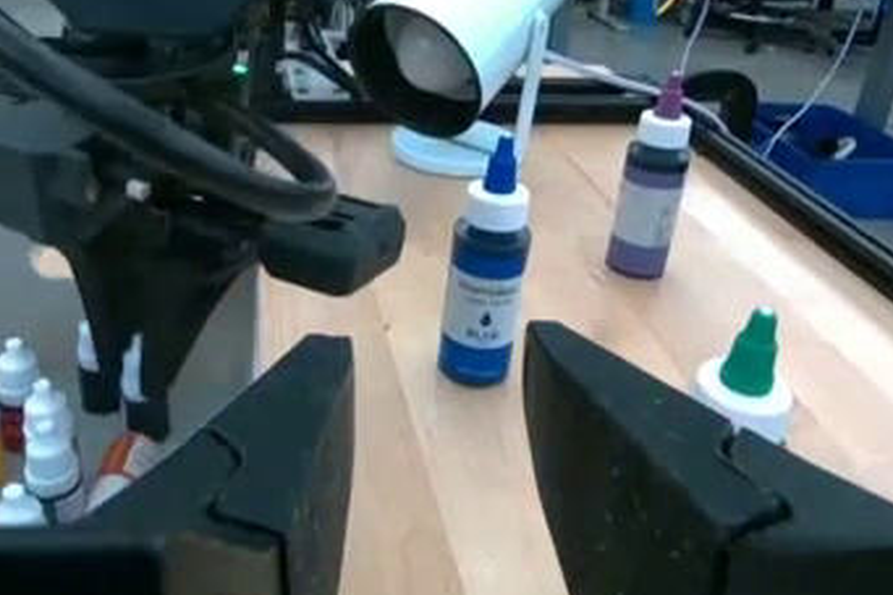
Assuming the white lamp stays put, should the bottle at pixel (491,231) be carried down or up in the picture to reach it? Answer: up
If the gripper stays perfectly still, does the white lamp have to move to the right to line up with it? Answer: No.
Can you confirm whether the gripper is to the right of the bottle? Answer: No.
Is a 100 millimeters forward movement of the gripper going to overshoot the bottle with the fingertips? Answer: No.
